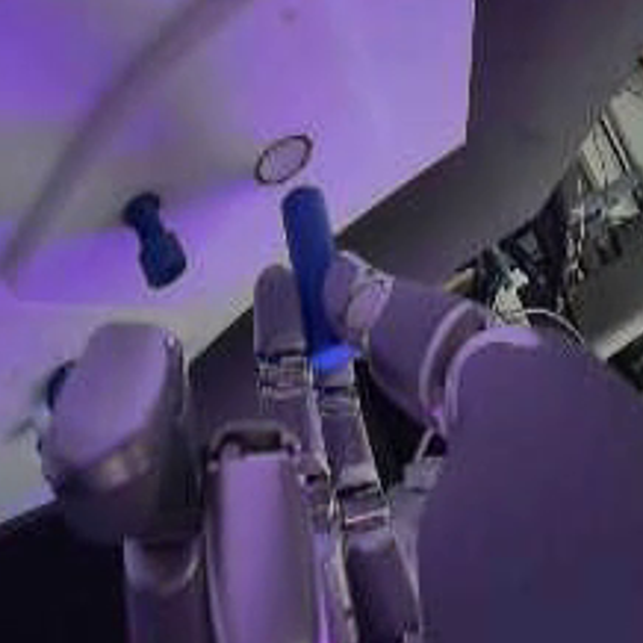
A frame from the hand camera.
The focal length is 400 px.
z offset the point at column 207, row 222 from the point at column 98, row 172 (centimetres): 5
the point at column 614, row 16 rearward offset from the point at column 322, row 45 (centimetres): 5
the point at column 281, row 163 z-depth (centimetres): 15
